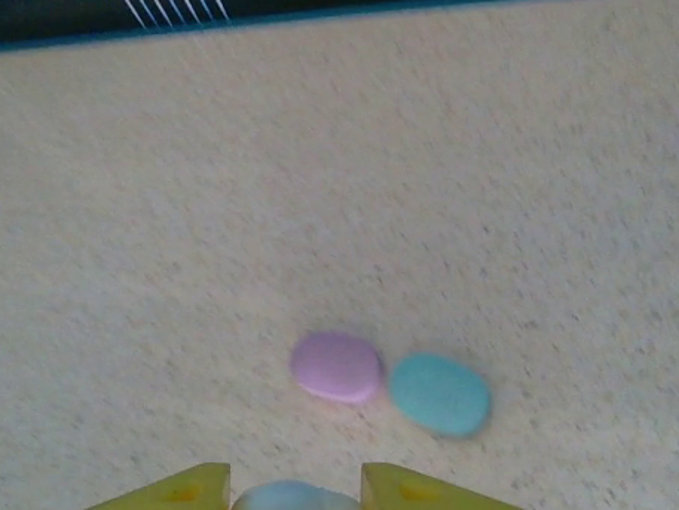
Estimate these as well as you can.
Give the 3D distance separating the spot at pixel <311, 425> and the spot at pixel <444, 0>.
389 mm
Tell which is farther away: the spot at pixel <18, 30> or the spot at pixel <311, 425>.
the spot at pixel <18, 30>
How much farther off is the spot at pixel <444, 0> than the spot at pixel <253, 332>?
113 mm
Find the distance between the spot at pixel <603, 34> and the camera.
460 mm
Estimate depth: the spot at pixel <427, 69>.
493 mm
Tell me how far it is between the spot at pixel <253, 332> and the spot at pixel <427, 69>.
259 mm
